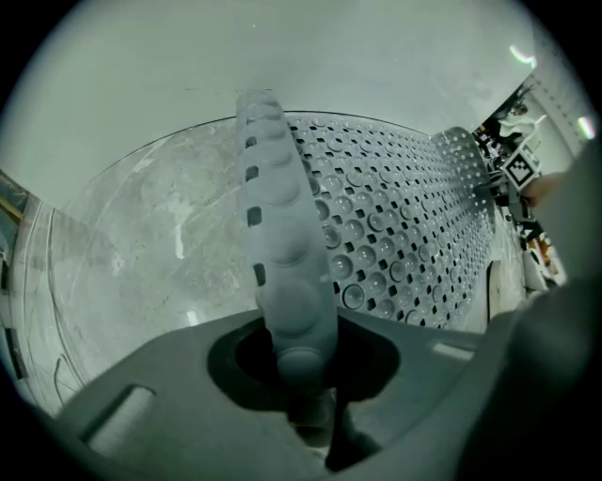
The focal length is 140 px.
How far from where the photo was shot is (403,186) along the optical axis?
0.165 meters

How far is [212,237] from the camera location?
0.353ft

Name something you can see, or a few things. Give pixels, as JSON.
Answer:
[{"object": "white bathtub wall", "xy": [329, 57]}]

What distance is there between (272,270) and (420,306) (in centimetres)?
16.0

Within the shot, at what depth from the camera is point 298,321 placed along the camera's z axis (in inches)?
2.57

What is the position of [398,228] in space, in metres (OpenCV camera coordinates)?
(0.107, -0.009, 0.139)

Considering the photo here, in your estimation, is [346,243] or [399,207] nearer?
[346,243]

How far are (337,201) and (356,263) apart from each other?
0.062m

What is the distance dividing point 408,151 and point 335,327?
0.313m

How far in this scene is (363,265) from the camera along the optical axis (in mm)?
118

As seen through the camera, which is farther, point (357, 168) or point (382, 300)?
point (357, 168)

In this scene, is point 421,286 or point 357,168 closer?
point 421,286

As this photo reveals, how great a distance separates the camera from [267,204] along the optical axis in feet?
0.248

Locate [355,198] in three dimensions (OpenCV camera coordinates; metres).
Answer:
(0.056, -0.040, 0.140)

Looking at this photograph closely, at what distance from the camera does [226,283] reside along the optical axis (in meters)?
0.100

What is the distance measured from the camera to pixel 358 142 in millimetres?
177

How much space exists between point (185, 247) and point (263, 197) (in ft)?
0.283

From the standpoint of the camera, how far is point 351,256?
0.388 ft
